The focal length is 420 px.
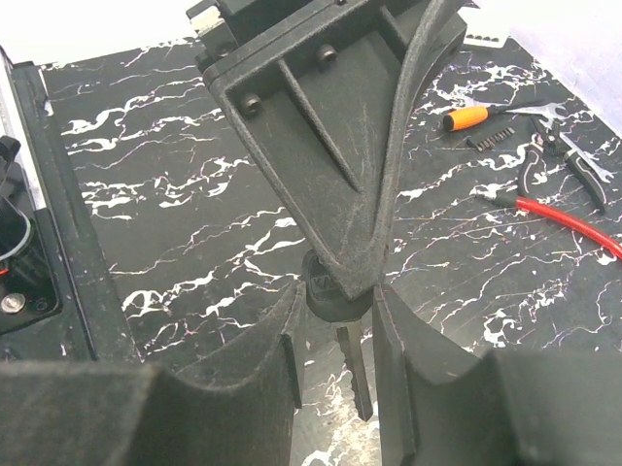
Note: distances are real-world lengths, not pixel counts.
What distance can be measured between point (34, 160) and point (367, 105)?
501 millimetres

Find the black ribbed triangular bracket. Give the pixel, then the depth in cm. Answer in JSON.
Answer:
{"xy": [324, 116], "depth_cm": 14.3}

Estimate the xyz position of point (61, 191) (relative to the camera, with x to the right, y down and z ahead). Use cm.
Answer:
(-27.5, -4.6, 49.0)

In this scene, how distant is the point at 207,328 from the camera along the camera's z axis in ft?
1.37

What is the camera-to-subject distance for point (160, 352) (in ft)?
1.32

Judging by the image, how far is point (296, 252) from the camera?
463 millimetres

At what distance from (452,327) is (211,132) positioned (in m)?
0.37

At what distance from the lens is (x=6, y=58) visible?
601 mm

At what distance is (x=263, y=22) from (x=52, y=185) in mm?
446

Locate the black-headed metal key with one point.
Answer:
(347, 340)

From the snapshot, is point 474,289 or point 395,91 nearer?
point 395,91

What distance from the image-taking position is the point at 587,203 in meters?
0.52

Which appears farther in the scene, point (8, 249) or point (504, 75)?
point (504, 75)

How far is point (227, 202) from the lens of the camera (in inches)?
19.40

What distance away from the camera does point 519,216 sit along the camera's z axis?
506 millimetres

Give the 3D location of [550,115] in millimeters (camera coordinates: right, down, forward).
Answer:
(358, -177, 600)

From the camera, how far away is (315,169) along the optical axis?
0.14m

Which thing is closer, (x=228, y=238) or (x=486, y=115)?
(x=228, y=238)

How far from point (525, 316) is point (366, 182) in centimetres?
38.1
